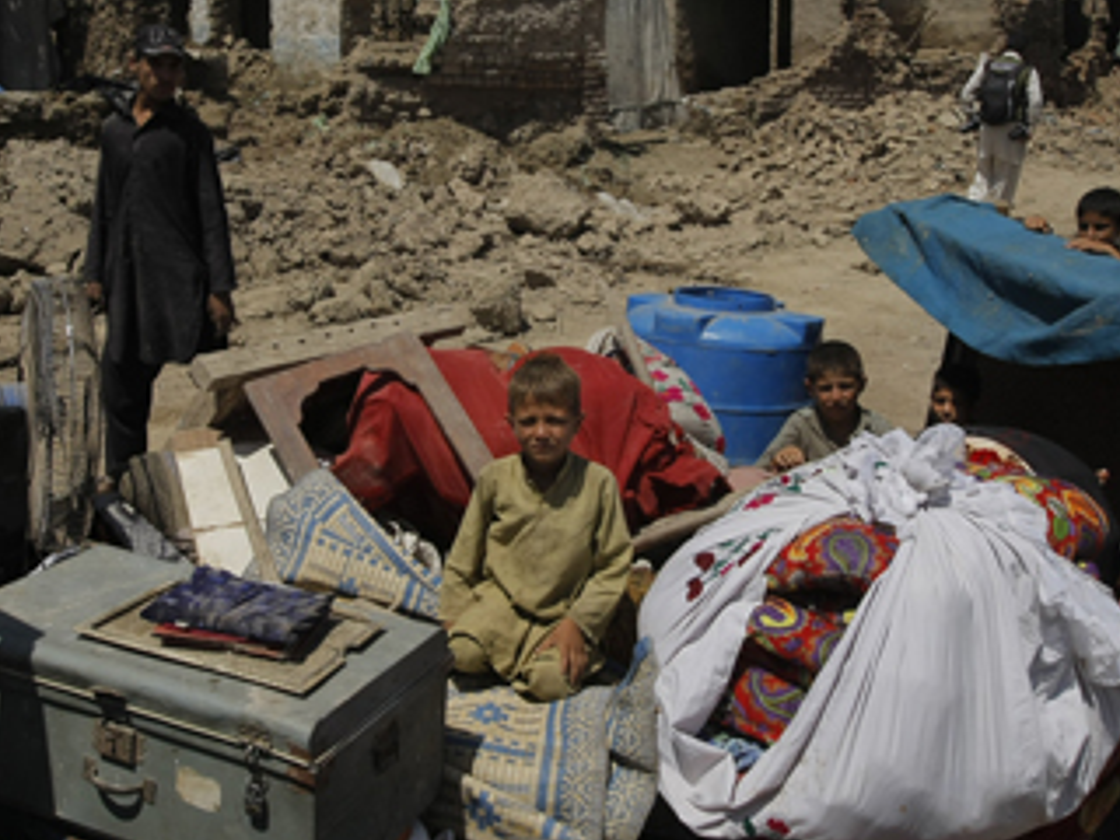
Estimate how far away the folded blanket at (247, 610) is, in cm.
243.1
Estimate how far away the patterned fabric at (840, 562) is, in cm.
282.4
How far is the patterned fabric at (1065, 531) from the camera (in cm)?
328.1
